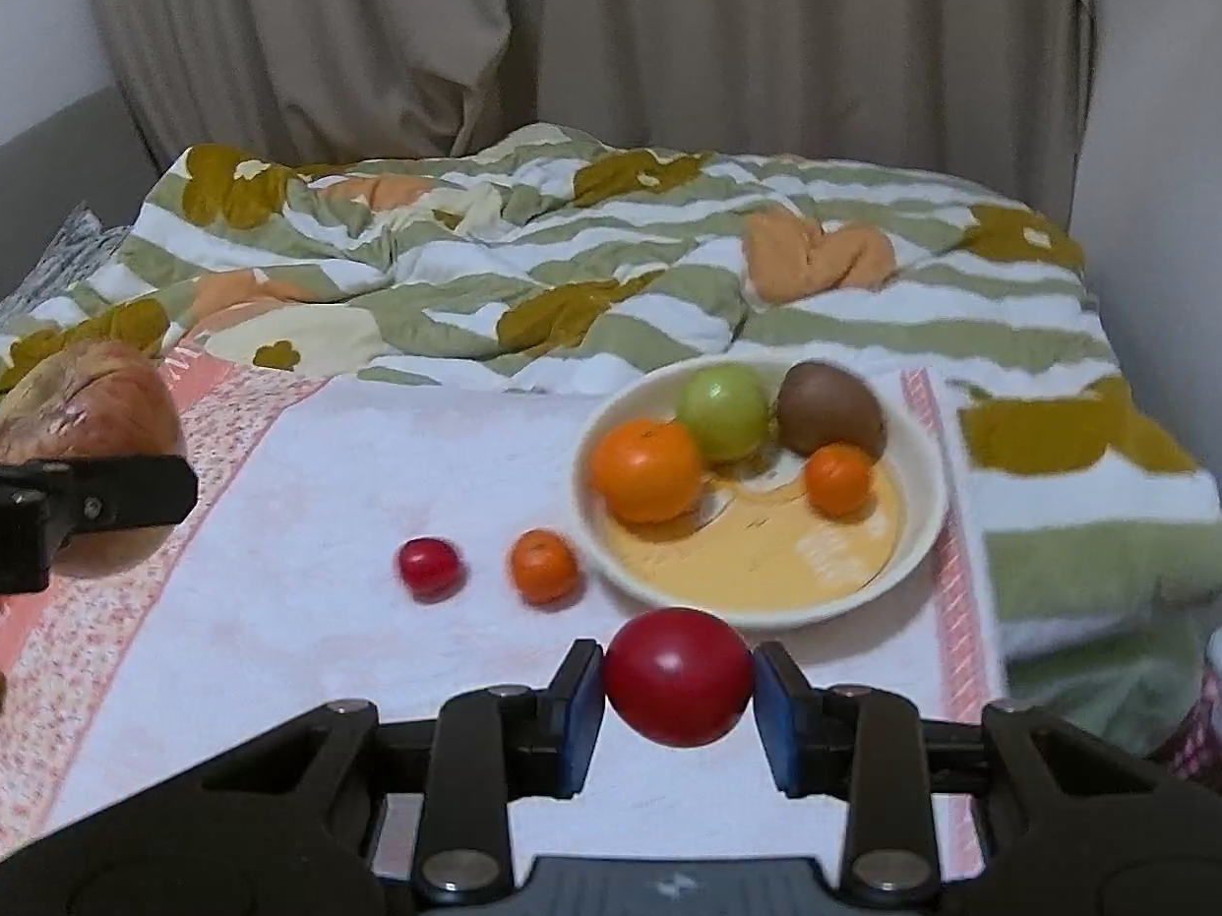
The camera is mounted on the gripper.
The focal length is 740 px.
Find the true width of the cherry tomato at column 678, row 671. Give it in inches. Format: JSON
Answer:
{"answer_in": 1.1}
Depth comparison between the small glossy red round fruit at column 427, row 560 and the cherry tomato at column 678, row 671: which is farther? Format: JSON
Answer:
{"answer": "small glossy red round fruit"}
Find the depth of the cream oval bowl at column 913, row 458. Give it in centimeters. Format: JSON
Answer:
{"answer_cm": 39.6}
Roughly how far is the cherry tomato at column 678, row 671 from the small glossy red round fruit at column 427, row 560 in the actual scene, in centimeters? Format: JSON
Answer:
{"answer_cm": 26.0}
